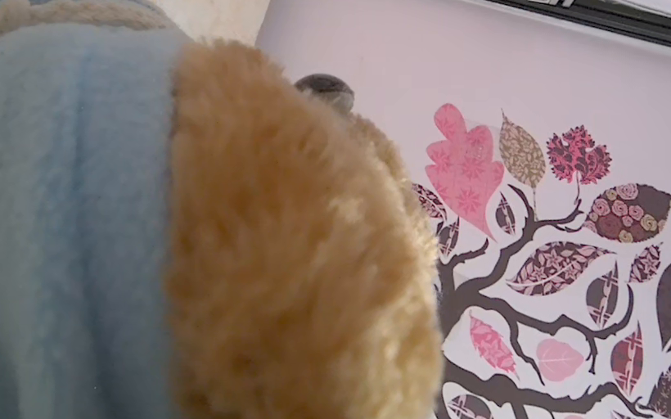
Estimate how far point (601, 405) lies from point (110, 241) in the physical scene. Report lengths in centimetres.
The distance is about 81.8 centimetres.

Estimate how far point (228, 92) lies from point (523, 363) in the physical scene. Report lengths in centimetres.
The distance is about 77.5 centimetres.

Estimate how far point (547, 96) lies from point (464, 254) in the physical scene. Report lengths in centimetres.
The distance is about 25.3 centimetres.

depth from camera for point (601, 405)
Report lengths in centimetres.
Around 78.3 centimetres.

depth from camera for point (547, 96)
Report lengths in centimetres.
Approximately 83.2 centimetres.

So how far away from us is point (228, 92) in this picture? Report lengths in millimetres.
It's roughly 86 millimetres from the lens.

